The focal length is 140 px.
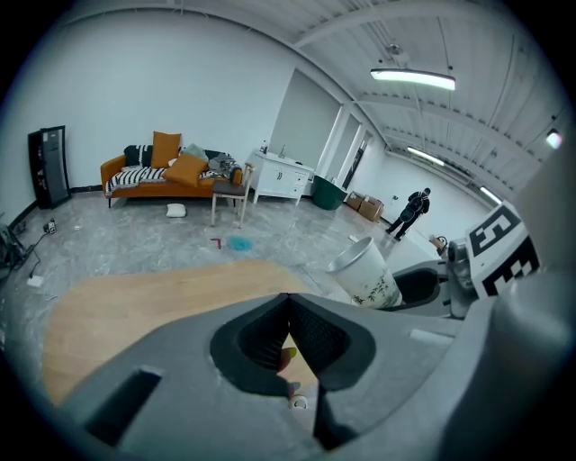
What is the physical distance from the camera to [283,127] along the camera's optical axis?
85.91 inches

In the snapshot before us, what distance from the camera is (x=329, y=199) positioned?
9.759ft

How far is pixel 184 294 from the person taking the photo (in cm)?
34.3

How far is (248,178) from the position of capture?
1210 mm

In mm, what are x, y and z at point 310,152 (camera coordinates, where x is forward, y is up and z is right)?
(2844, 1662, 519)

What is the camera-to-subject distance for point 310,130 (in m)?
2.491

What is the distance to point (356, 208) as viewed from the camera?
421.5 cm

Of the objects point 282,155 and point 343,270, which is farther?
point 282,155

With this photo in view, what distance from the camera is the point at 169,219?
117.6cm

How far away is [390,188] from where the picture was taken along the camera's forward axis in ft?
14.563

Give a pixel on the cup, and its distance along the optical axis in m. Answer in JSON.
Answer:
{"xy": [367, 275], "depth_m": 0.126}

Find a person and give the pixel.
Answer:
(409, 212)

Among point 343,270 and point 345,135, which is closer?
point 343,270

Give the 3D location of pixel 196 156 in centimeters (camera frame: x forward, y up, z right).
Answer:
(147.6, 91.6, -119.6)

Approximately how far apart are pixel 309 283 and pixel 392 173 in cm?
557.8

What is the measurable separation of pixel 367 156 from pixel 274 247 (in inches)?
180.35

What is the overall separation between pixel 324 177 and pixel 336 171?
23.82 inches

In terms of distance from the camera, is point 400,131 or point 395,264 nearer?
point 395,264

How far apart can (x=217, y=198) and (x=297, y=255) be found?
1.455 metres
